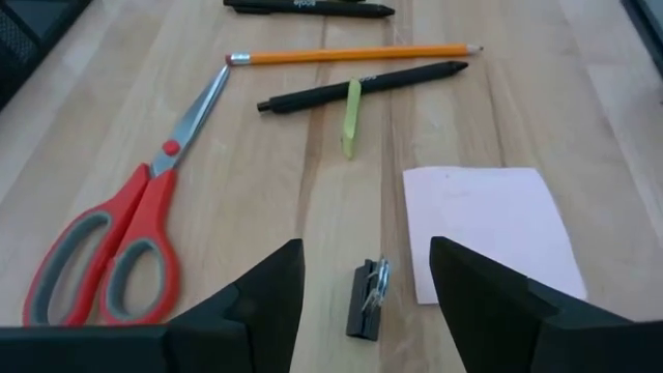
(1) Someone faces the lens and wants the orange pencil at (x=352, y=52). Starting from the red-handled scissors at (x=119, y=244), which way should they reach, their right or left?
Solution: left
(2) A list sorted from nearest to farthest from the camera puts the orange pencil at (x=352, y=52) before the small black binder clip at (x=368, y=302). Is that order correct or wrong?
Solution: wrong
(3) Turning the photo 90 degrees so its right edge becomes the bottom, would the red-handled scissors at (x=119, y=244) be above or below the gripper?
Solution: above
